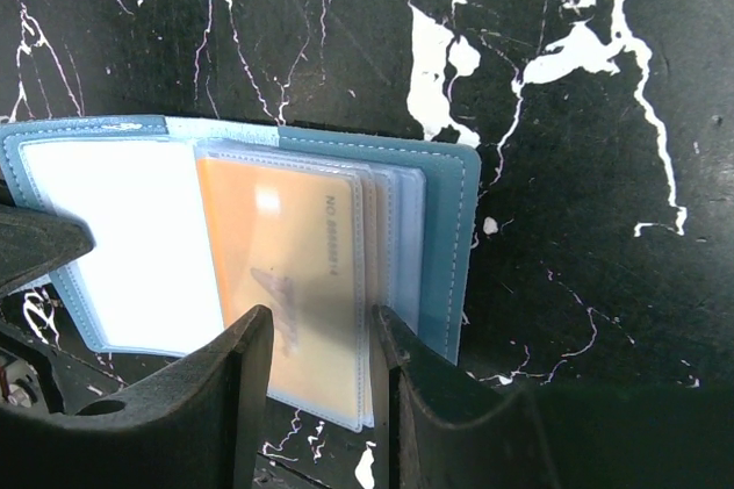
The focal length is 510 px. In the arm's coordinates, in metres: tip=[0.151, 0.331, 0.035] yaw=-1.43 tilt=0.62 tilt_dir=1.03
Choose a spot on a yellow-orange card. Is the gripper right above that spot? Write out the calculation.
Yellow-orange card: at (282, 225)
Going straight down, the gripper lands at: (329, 304)
Gap right in the picture ≈ -0.014 m
Gap up in the picture ≈ 0.024 m
Picture right, in the arm's axes = (cos(yaw), sin(yaw)) = (cos(-1.43), sin(-1.43)) = (0.140, -0.990)
Picture up, in the arm's axes = (-sin(yaw), cos(yaw)) = (0.990, 0.140)
Move = gap right × picture right + gap up × picture up = -0.014 × (0.140, -0.990) + 0.024 × (0.990, 0.140) = (0.022, 0.017) m
Goal = tip + move = (0.151, 0.331) + (0.022, 0.017) = (0.173, 0.348) m
Length of the move = √(0.022² + 0.017²) = 0.028 m
Lined up (within 0.02 m)? 0.028 ≥ 0.02, so no
